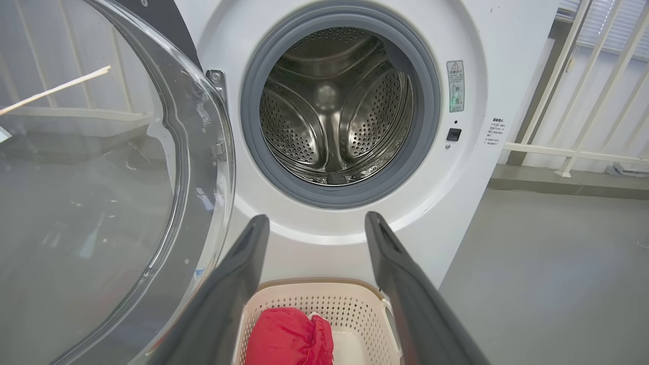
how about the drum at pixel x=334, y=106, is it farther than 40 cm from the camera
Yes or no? Yes.
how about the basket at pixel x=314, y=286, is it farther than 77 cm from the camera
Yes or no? No.
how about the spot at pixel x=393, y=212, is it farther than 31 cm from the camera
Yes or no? Yes.
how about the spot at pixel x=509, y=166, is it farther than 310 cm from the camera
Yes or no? No.
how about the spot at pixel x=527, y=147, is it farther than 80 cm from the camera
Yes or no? Yes.
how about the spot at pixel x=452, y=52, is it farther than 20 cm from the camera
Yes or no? Yes.
